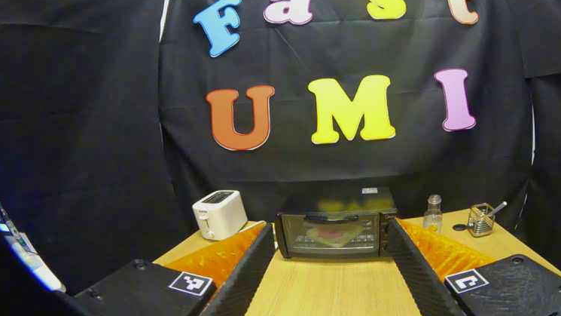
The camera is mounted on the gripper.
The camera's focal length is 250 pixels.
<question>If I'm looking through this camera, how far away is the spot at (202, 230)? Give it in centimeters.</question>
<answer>The spot at (202, 230) sits about 79.8 cm away.</answer>
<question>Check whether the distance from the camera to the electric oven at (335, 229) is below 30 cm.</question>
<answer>no</answer>
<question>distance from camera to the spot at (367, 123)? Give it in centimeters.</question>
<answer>It's roughly 90.0 cm from the lens.</answer>
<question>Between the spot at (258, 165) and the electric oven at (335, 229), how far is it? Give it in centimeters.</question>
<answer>Roughly 50.2 cm.</answer>
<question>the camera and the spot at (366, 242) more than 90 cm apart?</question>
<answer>no</answer>
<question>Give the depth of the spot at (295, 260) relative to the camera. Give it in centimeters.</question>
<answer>I'd estimate 68.6 cm.</answer>
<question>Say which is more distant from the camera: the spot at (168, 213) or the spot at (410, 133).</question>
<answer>The spot at (168, 213).</answer>
